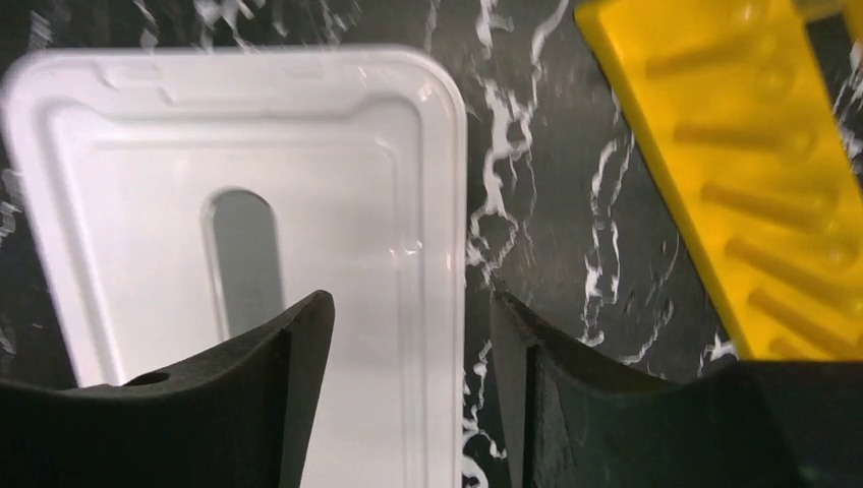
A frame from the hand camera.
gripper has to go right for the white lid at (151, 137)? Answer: no
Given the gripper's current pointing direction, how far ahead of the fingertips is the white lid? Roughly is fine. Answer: 9 cm
